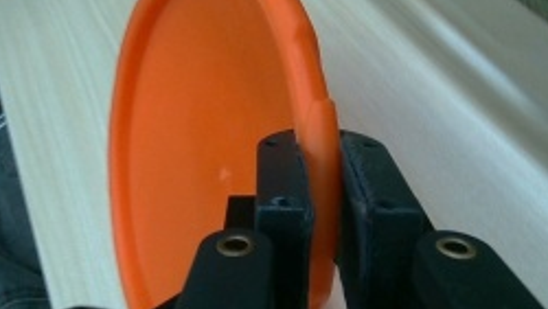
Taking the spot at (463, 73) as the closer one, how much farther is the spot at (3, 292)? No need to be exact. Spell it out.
Twelve centimetres.

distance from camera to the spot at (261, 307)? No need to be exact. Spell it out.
Six centimetres.

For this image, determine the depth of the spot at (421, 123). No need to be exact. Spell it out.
Nineteen centimetres.

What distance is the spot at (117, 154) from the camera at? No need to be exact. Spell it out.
Twenty-one centimetres.

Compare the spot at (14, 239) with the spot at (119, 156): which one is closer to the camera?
The spot at (119, 156).

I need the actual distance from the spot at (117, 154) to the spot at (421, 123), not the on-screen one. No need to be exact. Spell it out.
Thirteen centimetres.

